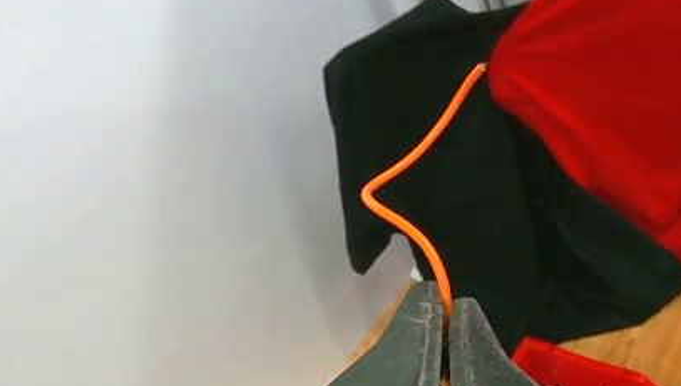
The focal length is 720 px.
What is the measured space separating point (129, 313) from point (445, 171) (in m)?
0.347

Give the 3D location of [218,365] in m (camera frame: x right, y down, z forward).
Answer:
(-0.132, 0.192, 0.824)

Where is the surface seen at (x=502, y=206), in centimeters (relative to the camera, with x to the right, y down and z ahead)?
(18.3, 1.5, 79.4)

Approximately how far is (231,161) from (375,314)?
323mm

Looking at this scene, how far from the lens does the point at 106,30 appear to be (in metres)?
0.683

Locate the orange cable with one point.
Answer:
[404,166]

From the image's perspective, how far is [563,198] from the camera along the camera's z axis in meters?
0.807

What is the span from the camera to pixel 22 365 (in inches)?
26.70

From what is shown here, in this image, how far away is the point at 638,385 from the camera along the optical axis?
2.205 feet

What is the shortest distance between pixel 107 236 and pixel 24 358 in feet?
0.418

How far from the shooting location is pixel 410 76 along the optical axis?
0.700m

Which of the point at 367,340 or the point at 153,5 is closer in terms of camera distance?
the point at 153,5

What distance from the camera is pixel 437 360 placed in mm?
103

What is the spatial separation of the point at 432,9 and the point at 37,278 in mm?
424

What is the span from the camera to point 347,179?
736mm

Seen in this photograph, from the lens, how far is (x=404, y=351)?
106mm

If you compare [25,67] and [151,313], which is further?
[151,313]

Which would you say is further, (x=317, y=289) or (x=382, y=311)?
(x=382, y=311)
